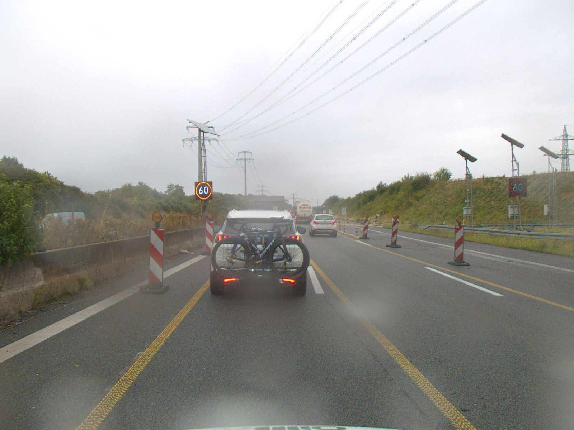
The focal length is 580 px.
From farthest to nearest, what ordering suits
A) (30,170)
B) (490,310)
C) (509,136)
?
(30,170)
(509,136)
(490,310)

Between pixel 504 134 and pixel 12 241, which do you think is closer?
pixel 12 241

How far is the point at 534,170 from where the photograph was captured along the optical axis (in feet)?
243

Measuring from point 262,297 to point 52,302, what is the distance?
3456 mm

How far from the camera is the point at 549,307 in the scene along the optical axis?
992cm

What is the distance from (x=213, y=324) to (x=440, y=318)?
137 inches

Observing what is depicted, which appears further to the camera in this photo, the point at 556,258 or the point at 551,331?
the point at 556,258

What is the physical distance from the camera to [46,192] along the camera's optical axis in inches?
2997

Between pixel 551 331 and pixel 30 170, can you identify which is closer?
pixel 551 331

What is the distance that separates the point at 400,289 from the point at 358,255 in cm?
961

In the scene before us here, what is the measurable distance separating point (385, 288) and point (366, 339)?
4997mm

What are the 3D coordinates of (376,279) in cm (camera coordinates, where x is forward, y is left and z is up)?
(1372, -210, -145)

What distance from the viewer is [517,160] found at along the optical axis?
3735cm

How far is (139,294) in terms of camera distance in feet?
35.8

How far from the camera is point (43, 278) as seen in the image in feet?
31.6

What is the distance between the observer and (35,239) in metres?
8.76

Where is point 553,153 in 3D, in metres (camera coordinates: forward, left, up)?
(44.84, -20.31, 4.45)

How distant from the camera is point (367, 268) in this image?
16.5 meters

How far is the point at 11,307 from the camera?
8.25m

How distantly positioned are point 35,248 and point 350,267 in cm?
977

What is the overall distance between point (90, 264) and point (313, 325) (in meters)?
5.97

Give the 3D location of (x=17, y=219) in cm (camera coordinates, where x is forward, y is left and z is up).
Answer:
(818, 386, -7)

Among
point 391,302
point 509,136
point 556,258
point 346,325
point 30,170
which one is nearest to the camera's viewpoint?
point 346,325
